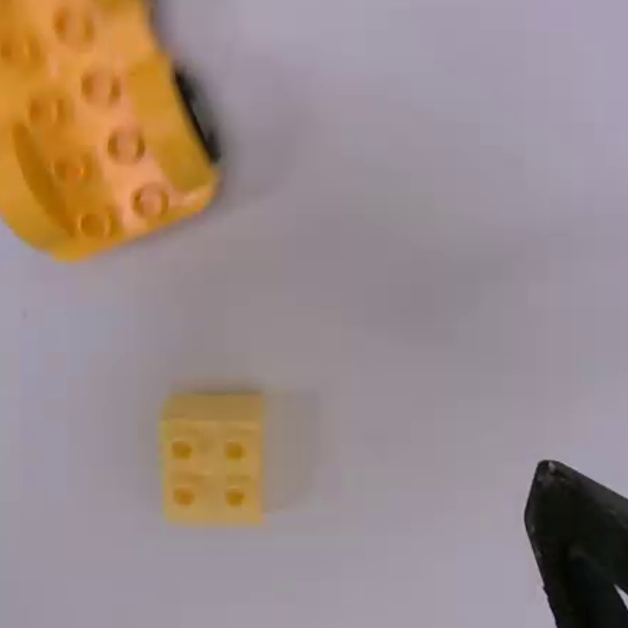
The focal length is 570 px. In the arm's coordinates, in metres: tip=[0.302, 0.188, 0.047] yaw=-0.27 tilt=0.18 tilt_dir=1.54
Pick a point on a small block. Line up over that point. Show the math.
Small block: pixel (210, 457)
Where the gripper would land: (268, 326)
Offset right in the picture ≈ -0.017 m
Offset up in the picture ≈ -0.034 m
Picture right, in the arm's axes = (cos(yaw), sin(yaw)) = (cos(-0.27), sin(-0.27)) = (0.964, -0.267)
Picture up, in the arm's axes = (-sin(yaw), cos(yaw)) = (0.267, 0.964)
Move = offset right · picture right + offset up · picture up = -0.017 · (0.964, -0.267) + (-0.034) · (0.267, 0.964) = (-0.025, -0.028) m
New position = tip + move = (0.302, 0.188) + (-0.025, -0.028) = (0.277, 0.160) m
Length of the move = √((-0.025)² + (-0.028)²) = 0.038 m
Already lined up (within 0.02 m)? 0.038 ≥ 0.02, so no
